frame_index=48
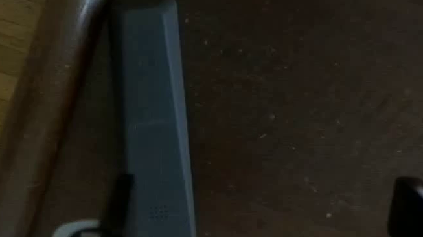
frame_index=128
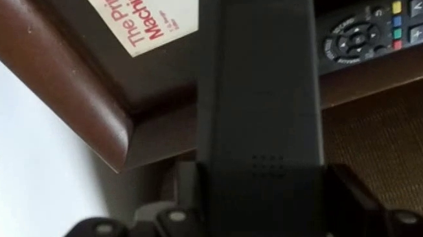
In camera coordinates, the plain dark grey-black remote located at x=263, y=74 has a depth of 7 inches.
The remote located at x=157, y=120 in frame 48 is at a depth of 12 inches.
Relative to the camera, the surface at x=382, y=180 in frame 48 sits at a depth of 13 inches.
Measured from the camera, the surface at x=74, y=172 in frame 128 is 20 inches away.
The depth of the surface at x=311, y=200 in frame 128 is 6 inches.
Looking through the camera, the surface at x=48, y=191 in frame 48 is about 12 inches away.
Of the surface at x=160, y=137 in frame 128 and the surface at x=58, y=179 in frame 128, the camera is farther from the surface at x=58, y=179 in frame 128.
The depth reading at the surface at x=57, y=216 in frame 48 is 12 inches.
